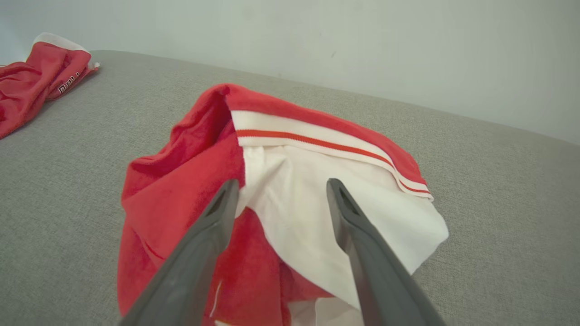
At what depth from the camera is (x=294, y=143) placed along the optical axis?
0.439ft

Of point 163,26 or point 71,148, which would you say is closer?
point 71,148

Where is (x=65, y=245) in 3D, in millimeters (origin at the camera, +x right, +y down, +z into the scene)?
(-199, 58, 187)

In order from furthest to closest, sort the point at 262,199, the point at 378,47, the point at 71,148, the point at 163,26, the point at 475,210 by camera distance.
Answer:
the point at 163,26, the point at 378,47, the point at 71,148, the point at 475,210, the point at 262,199

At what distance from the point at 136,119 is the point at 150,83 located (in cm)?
10.1

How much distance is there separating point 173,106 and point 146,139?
2.69 inches

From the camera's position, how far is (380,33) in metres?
0.418

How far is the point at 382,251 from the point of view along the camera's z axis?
0.072 meters

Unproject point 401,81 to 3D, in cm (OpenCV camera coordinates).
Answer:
(23.8, -21.3, 46.7)

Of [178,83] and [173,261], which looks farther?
[178,83]

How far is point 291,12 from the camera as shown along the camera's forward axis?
1.445 ft

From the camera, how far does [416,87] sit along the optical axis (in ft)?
1.531

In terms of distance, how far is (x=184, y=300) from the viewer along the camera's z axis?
58 mm

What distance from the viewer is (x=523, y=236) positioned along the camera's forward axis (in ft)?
0.653

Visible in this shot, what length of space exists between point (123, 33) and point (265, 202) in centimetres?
77.8

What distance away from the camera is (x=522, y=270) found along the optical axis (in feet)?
0.588

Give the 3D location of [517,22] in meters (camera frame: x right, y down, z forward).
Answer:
(0.381, -0.264, 0.340)

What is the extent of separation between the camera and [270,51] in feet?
1.669

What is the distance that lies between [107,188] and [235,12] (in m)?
0.456

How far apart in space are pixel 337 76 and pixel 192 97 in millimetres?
332

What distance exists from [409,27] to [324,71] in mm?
180

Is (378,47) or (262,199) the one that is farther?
(378,47)

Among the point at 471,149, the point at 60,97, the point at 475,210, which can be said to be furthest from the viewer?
the point at 60,97
